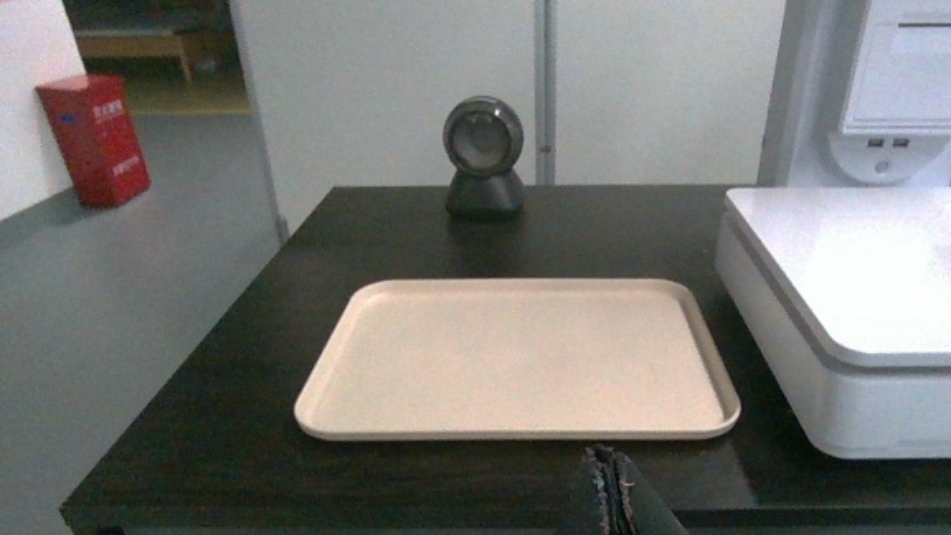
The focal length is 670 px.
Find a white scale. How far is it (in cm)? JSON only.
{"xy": [882, 75], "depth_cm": 59.2}
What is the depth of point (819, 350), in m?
0.395
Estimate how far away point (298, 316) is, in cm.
59.6
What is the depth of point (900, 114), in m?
0.610
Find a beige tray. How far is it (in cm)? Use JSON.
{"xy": [426, 357], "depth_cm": 53.2}
